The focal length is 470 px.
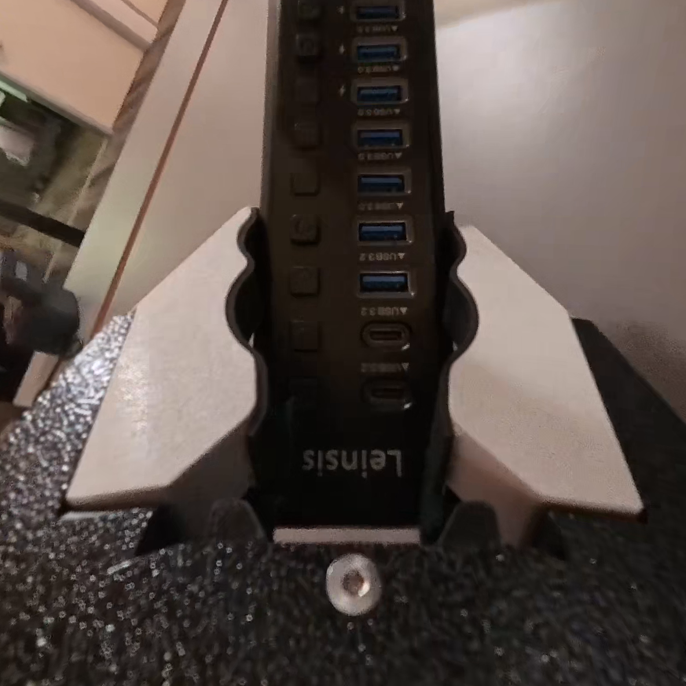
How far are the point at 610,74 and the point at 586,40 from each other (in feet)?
0.082

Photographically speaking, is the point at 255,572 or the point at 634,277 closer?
the point at 255,572

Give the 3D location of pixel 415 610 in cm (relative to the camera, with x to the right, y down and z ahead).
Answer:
(0.7, 2.6, 5.3)

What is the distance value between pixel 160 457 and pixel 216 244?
58 millimetres

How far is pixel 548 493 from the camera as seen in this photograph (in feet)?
0.219

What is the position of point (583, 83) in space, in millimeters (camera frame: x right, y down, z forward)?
(100, -108, 175)

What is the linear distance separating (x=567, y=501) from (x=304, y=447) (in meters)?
0.063

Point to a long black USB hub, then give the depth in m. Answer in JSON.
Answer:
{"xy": [352, 95], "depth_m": 0.121}

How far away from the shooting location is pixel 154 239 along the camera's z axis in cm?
43.3

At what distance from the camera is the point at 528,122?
18.8 cm

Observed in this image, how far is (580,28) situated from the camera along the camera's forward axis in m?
0.181

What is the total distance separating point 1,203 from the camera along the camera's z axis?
167.8 centimetres

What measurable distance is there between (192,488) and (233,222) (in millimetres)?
72

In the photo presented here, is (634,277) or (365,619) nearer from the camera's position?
(365,619)

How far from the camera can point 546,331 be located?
89 mm

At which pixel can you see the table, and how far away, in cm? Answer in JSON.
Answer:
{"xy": [635, 185], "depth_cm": 15.4}

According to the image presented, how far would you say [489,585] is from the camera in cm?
5.5

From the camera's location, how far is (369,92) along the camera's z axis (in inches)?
4.75
